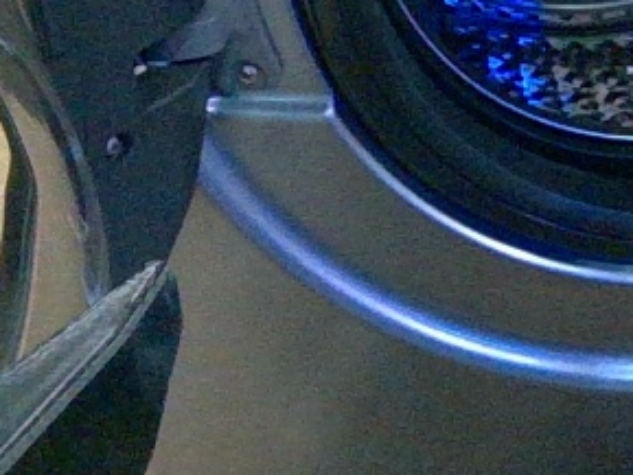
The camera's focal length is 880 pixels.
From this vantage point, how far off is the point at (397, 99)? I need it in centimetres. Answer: 39.9cm
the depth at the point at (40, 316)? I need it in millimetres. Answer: 290mm
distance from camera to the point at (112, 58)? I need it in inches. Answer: 11.8in
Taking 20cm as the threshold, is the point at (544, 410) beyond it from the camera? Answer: yes
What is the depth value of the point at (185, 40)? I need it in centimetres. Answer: 34.2cm
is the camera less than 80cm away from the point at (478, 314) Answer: yes
